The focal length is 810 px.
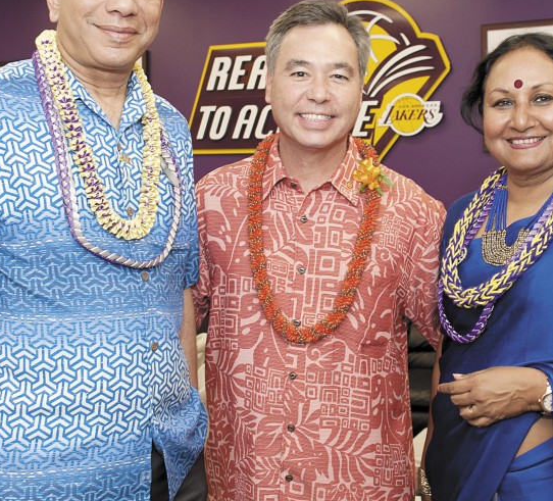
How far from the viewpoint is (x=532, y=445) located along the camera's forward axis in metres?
1.59

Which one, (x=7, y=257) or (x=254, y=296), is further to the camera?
(x=254, y=296)

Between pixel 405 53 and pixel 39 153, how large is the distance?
4.06m

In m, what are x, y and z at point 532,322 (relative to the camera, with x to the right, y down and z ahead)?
(0.51, 0.15, 1.60)

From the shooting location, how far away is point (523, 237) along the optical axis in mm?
1682

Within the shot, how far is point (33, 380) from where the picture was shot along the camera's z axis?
1.33 meters

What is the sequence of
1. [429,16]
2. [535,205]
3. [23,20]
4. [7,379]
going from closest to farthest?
[7,379] < [535,205] < [429,16] < [23,20]

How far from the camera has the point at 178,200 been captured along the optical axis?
1.57 metres

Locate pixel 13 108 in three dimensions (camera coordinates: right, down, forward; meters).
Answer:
(-0.44, -0.24, 1.37)

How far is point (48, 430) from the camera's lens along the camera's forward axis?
4.41ft

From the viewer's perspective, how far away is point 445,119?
16.7ft

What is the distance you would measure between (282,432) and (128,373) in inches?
19.6

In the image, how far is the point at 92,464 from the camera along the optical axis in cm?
138

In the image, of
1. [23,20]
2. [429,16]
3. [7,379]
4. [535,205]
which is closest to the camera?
[7,379]

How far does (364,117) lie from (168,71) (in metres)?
1.55

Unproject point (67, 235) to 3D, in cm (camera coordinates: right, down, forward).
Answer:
(-35, -3, 137)

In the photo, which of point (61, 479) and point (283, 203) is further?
point (283, 203)

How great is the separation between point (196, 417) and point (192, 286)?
0.38 metres

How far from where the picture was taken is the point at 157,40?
5898 millimetres

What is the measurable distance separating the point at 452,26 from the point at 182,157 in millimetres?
3749

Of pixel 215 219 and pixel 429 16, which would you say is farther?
pixel 429 16

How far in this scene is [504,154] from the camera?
5.60 feet

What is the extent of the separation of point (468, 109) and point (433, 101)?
128 inches
